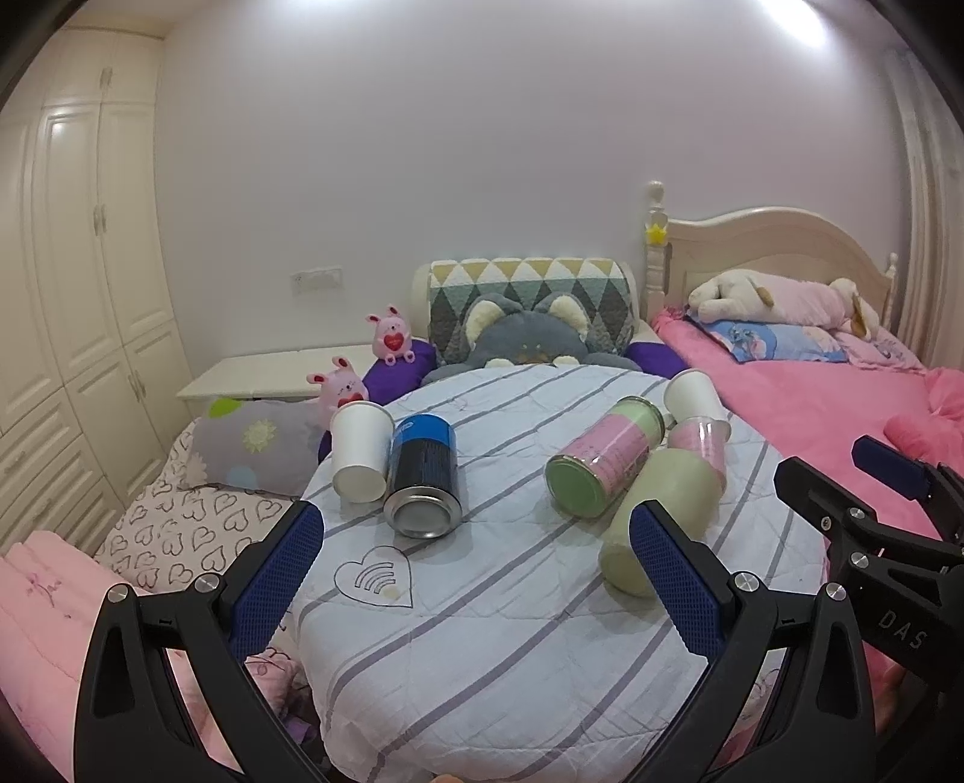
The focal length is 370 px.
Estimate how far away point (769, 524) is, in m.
0.255
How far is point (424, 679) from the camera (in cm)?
18.7
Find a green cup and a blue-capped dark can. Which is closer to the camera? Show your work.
Green cup: at (674, 477), depth ≈ 24.8 cm
Blue-capped dark can: at (423, 506), depth ≈ 28.3 cm
Comparison: 24.8 < 28.3
Answer: green cup
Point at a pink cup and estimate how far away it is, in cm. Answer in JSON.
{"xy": [701, 436], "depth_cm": 30.2}
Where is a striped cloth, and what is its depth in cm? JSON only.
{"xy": [480, 653], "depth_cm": 20.5}
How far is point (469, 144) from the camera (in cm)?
106.6
